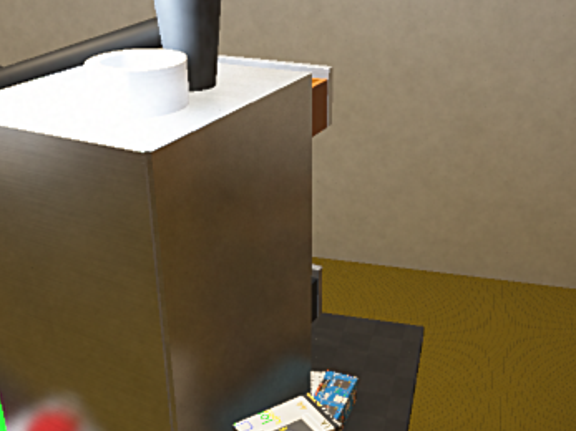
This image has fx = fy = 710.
(1) Say the depth of the cup at column 191, row 30.
Solution: Approximately 76.0cm
(2) How far is the point at column 171, row 30 from where the picture was taken?
Solution: Approximately 76.3cm
(3) For this photo, is the point at column 58, row 428 or the point at column 344, row 329 closer to the camera?
Solution: The point at column 58, row 428
(4) Tell me the distance from the viewpoint to the point at column 297, row 274.
Solution: Approximately 94.2cm
(5) Estimate how far from the lens the point at column 138, row 232 is.
Solution: Approximately 65.6cm
(6) Based on this photo, what's the distance between the point at column 312, row 408 and the cup at column 191, row 30?
Solution: Approximately 43.8cm
(7) In this photo, does the point at column 528, row 345 lie less than 100cm from the point the shot was taken from? Return a boolean.
Solution: False
